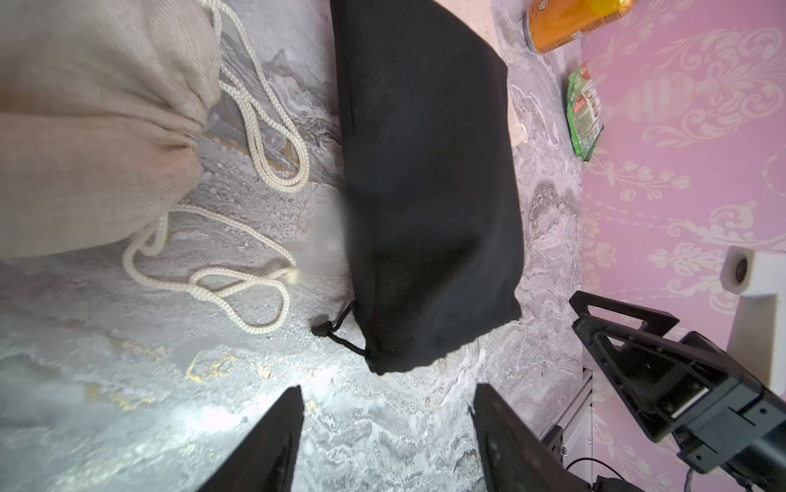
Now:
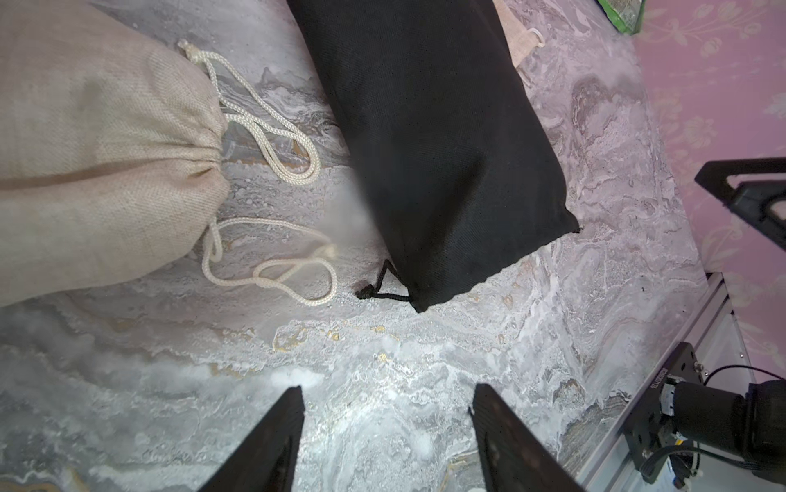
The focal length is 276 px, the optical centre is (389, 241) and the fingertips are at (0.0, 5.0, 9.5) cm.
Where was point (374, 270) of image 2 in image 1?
[330, 307]
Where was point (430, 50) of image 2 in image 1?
[455, 116]
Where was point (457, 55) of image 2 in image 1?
[477, 133]
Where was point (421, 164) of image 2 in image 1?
[418, 221]
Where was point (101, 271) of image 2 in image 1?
out of view
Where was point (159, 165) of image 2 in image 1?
[120, 124]
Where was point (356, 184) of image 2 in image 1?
[340, 210]
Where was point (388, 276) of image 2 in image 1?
[348, 321]
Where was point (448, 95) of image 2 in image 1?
[461, 166]
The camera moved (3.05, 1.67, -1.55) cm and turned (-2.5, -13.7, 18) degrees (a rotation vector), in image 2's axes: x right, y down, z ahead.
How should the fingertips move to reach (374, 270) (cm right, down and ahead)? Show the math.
Same point in image 1: (330, 307)
Lens distortion: small
Without the rotation = (330, 307) rotated by (2.5, 13.7, -18) degrees = (417, 298)
Shift in x = 417 - 374 = 43 px
Pixels from centre = 417 - 389 = 28 px
Depth = (focal length * move right - pixels from centre * move ahead) / shift = (276 * 3.05 - 28 * (-1.55)) / 43 = (841.8 - (-43.4)) / 43 = 885.2 / 43 = 20.6 cm
Right of the camera ~ -1.2 cm
Down from the camera ~ 2.0 cm
Offset = (right, down, depth) - fingertips = (-1.2, 2.0, 20.6) - (0.0, 5.0, 9.5) = (-1.2, -3.0, 11.1) cm
Between the fingers? no
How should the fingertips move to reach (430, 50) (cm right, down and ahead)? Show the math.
Same point in image 1: (455, 116)
Lens distortion: small
Without the rotation = (455, 116) rotated by (2.5, 13.7, -18) degrees = (482, 65)
Shift in x = 482 - 430 = 52 px
Pixels from centre = 482 - 389 = 93 px
Depth = (focal length * move right - pixels from centre * move ahead) / shift = (276 * 3.05 - 93 * (-1.55)) / 52 = (841.8 - (-144.15)) / 52 = 985.95 / 52 = 19.0 cm
Right of the camera ~ 2.8 cm
Down from the camera ~ -12.3 cm
Offset = (right, down, depth) - fingertips = (2.8, -12.3, 19.0) - (0.0, 5.0, 9.5) = (2.8, -17.3, 9.5) cm
Between the fingers? no
